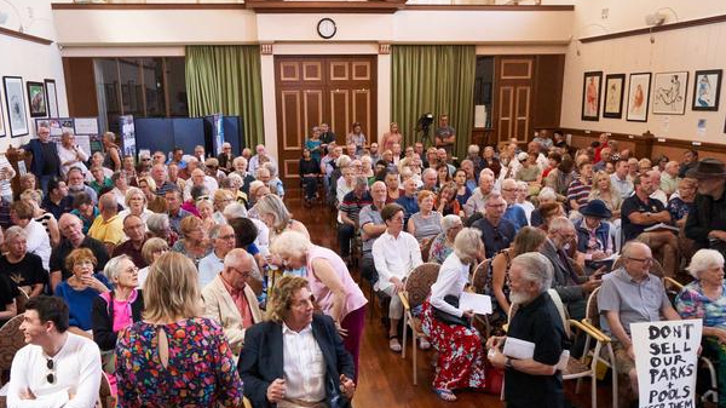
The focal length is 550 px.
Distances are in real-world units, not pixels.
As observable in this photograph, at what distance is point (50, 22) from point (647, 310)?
433 inches

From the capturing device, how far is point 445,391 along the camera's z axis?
379cm

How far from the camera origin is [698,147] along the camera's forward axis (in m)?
7.97

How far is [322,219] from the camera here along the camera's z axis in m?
8.93

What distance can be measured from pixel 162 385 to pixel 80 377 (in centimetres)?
76

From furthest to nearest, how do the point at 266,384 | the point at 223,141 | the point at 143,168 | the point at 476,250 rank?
the point at 223,141 > the point at 143,168 > the point at 476,250 > the point at 266,384

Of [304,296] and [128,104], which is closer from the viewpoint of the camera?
[304,296]

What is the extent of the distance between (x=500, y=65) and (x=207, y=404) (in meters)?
11.2

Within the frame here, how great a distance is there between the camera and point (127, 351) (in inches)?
76.2

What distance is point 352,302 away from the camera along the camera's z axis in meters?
3.10

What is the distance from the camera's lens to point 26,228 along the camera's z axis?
177 inches

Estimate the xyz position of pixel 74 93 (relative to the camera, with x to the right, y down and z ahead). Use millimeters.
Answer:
(-5846, -2230, 11121)

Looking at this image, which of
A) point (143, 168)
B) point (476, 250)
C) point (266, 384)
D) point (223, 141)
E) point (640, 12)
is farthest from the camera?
point (223, 141)

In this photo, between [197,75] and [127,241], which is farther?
[197,75]

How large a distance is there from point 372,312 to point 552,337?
299 cm

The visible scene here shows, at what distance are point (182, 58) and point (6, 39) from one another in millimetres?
3437

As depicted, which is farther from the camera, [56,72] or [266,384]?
[56,72]

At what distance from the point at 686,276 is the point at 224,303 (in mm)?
5046

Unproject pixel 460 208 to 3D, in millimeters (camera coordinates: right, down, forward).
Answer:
(1094, 55, 6137)

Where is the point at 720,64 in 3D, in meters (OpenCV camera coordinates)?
(4.97, -1.93, 7.61)

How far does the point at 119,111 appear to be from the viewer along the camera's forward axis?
11641mm

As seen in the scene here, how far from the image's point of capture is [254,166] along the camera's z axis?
349 inches

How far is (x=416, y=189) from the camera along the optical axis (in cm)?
616
